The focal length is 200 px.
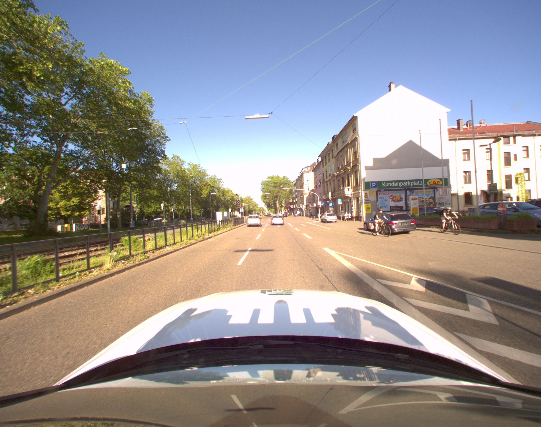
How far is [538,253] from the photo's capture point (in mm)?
6990

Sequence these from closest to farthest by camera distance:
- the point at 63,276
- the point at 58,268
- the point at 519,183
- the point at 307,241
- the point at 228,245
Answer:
the point at 58,268
the point at 63,276
the point at 228,245
the point at 307,241
the point at 519,183

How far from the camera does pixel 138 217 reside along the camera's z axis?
33.9 meters

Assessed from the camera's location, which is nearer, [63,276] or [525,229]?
[63,276]

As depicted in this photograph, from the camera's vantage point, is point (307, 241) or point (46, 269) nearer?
point (46, 269)

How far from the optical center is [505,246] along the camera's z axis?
327 inches

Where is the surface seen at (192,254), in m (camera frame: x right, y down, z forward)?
(-3.21, 1.63, 7.92)

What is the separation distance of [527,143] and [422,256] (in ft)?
146

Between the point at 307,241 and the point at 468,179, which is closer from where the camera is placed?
the point at 307,241

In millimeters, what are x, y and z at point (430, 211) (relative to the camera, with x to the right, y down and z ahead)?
(14574, -48, 18941)

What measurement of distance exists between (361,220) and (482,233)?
15656 mm

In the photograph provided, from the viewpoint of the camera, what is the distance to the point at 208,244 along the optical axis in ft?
33.8

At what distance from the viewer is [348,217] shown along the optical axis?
98.0ft

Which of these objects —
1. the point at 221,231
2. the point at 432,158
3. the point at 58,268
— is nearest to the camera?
the point at 58,268

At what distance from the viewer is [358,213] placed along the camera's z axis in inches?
1125

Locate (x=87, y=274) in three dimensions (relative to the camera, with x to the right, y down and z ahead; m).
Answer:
(-4.54, 1.49, 4.92)

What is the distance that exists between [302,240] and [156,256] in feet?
23.1

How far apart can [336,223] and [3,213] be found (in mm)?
62382

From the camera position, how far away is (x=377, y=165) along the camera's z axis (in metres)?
26.5

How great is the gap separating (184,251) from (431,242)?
37.6 ft

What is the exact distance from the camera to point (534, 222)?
10.2 metres

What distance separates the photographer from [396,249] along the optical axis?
27.5 ft

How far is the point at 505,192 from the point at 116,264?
4776 centimetres
